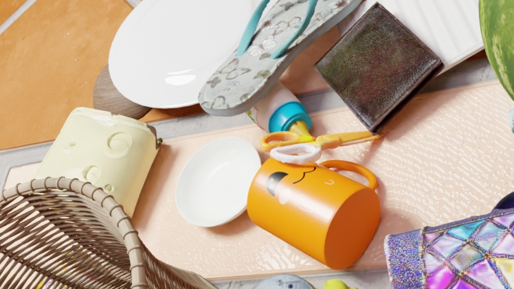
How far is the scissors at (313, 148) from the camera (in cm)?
59.8
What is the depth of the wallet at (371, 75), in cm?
63.9
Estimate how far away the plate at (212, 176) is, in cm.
66.6
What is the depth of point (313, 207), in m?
0.545
